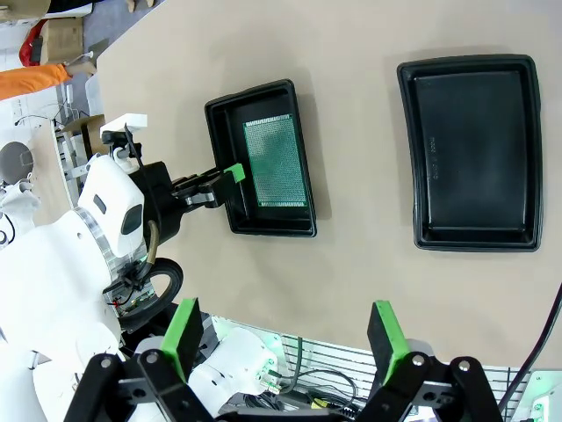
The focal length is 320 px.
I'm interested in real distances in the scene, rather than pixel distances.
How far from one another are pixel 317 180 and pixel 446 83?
193 millimetres

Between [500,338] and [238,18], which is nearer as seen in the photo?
[500,338]

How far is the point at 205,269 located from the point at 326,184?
0.309m

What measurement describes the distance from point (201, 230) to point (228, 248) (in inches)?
2.48

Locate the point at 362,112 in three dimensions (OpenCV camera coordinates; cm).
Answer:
(9.0, -11.7, 32.6)

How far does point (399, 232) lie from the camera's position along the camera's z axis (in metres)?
0.351

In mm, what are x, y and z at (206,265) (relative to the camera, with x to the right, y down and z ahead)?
(-136, 85, 566)

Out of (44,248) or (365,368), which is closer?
(44,248)

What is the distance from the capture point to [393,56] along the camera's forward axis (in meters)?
0.284

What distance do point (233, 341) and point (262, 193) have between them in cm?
48.5

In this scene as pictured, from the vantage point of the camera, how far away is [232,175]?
36.9 cm

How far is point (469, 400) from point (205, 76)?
0.467 meters

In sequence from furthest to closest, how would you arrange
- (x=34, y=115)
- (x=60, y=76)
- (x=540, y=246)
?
(x=34, y=115) → (x=60, y=76) → (x=540, y=246)

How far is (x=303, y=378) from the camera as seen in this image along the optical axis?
755mm

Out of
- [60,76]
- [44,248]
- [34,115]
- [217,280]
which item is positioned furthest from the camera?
[34,115]

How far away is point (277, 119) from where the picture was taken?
0.383 meters

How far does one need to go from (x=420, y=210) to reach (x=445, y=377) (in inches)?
9.52

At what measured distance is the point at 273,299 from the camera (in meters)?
0.503

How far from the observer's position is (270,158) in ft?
1.345

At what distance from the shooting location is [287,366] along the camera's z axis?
74.6 centimetres

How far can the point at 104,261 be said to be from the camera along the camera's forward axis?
0.837 feet

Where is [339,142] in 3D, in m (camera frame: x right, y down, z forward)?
(0.068, -0.088, 0.353)

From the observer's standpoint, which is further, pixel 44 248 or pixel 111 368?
pixel 44 248
